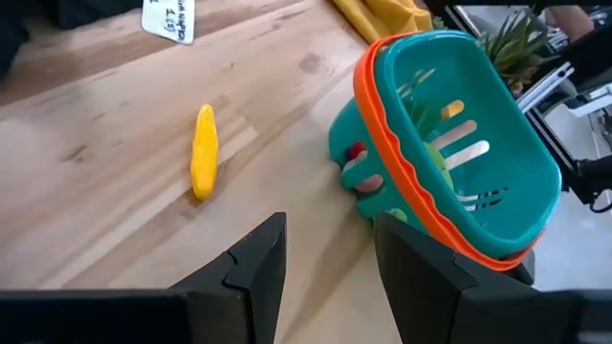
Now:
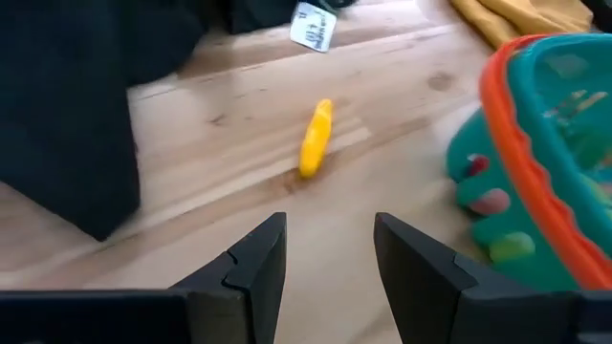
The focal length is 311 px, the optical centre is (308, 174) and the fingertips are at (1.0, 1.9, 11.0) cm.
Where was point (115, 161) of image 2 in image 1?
out of view
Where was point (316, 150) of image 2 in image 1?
[208, 168]
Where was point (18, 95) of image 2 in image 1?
out of view
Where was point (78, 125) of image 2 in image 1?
out of view
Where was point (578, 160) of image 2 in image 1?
[420, 129]
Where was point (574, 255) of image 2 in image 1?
[436, 229]
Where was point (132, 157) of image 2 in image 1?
out of view
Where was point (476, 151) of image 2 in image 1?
[355, 139]
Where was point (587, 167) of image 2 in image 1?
[426, 134]
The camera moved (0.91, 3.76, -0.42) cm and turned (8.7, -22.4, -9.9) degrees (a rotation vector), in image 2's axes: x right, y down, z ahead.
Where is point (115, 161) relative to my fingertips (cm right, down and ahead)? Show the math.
Same point in image 1: out of view, so can't triangulate
Depth: about 15.4 cm
Right of the camera = (x - centre x) * depth / focal length = (115 - 308) * 15.4 / 311 = -9.6 cm
Down from the camera = (y - centre y) * depth / focal length = (161 - 174) * 15.4 / 311 = -0.6 cm
From the fingertips = (right, down, depth) - fingertips = (-9.6, -0.6, 15.4) - (1.0, 1.9, 11.0) = (-10.6, -2.5, 4.4) cm
If I closed now, would that point be between the fingertips? no
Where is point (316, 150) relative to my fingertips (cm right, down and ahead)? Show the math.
Same point in image 1: (208, 168)
Lens distortion: small
Corrected for the turn = (208, 168) rotated by (-8.7, 22.4, 9.9) degrees = (331, 209)
Parallax in y = 209 - 150 = 59 px
Pixels from centre = 209 - 174 = 35 px
Depth = (focal length * move down - pixels from centre * move ahead) / parallax = (311 * 3.76 - 35 * (-0.42)) / 59 = (1169.36 - (-14.7)) / 59 = 1184.06 / 59 = 20.1 cm
Right of the camera = (x - centre x) * depth / focal length = (316 - 308) * 20.1 / 311 = 0.5 cm
Down from the camera = (y - centre y) * depth / focal length = (150 - 174) * 20.1 / 311 = -1.6 cm
From the fingertips = (right, down, depth) - fingertips = (0.5, -1.6, 20.1) - (1.0, 1.9, 11.0) = (-0.5, -3.5, 9.1) cm
If I closed now, would that point be between the fingertips? no
